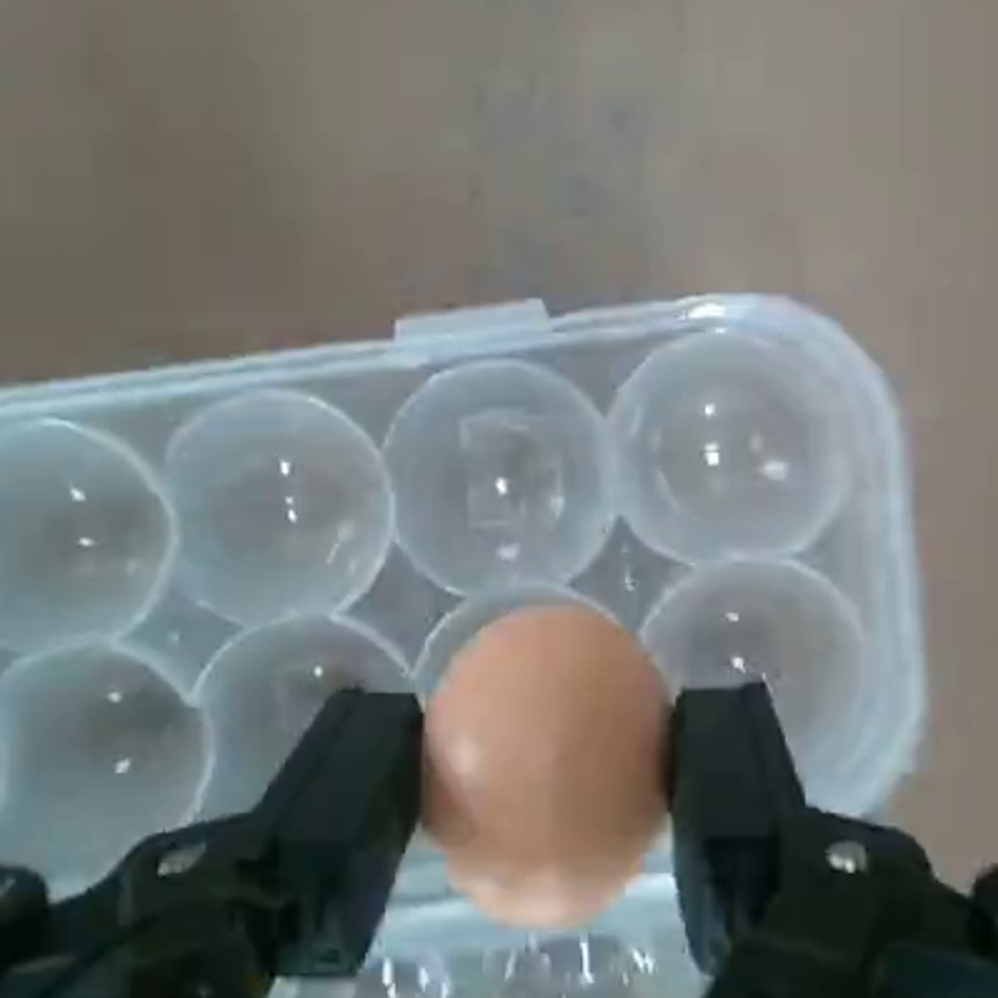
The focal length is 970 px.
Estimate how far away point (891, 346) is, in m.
0.23
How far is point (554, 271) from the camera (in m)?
0.23
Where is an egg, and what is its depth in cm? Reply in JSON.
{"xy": [546, 714], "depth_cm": 12.6}
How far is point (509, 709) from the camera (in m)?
0.13
